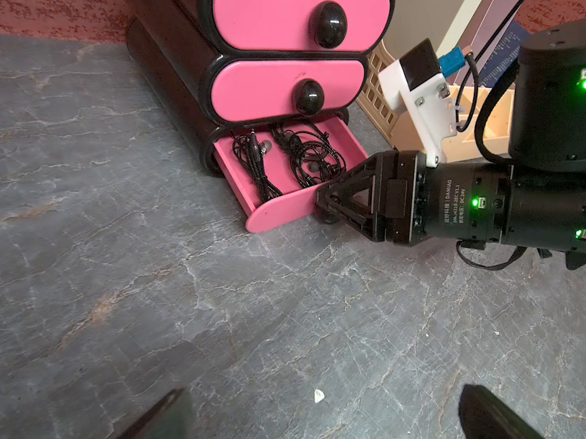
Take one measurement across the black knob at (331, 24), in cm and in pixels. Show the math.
True size ≈ 3.0 cm
Edges: (310, 24), (347, 24)
Size in pixels = 347 - 310 = 37 px
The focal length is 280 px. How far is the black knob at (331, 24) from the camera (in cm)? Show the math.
Depth = focal length * true size / size in pixels = 280 * 3.0 / 37 = 22.7 cm
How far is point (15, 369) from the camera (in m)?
0.171
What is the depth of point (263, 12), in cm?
20.3
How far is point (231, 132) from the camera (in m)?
0.270
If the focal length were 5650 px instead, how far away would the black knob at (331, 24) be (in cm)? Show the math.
Depth = focal length * true size / size in pixels = 5650 * 3.0 / 37 = 458.1 cm
